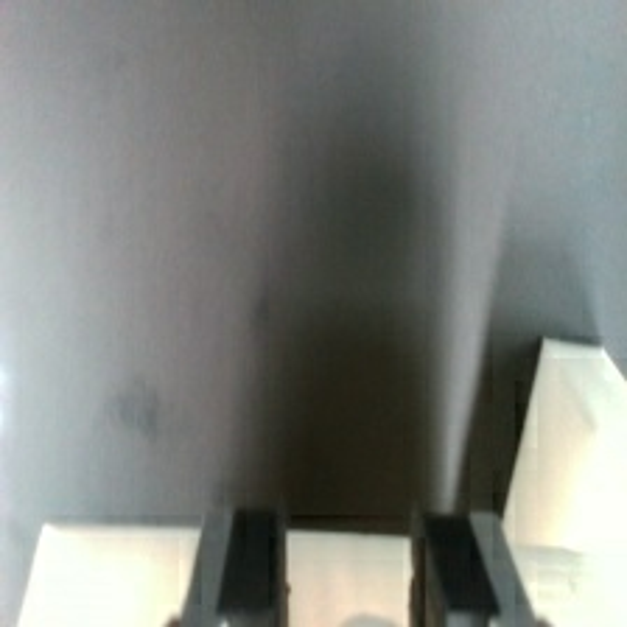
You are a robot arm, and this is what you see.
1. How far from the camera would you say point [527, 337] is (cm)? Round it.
~14cm
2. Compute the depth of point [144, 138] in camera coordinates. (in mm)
~117mm
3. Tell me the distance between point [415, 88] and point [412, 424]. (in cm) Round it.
~6cm
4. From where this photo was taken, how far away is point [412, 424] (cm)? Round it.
~14cm
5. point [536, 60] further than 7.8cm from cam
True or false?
true
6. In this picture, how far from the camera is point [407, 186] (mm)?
~123mm
